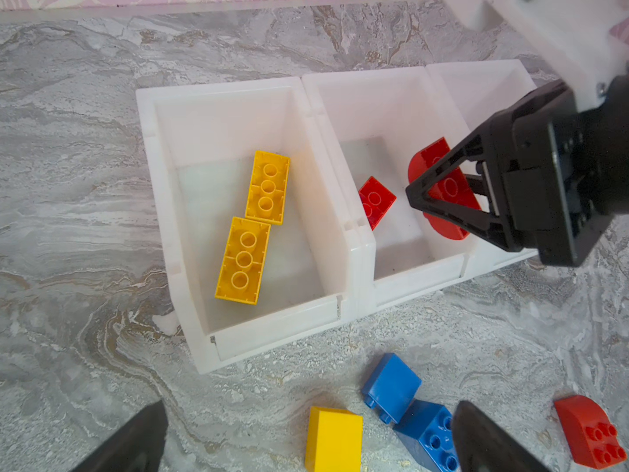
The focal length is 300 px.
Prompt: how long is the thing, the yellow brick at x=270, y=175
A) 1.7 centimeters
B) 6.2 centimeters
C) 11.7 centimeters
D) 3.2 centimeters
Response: B) 6.2 centimeters

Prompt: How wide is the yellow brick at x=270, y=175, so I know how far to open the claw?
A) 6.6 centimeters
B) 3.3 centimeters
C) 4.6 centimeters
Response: B) 3.3 centimeters

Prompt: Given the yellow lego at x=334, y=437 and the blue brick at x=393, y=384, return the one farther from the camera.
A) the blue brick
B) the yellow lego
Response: A) the blue brick

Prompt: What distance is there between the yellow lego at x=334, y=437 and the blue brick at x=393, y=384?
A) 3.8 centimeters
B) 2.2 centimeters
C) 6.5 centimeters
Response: C) 6.5 centimeters

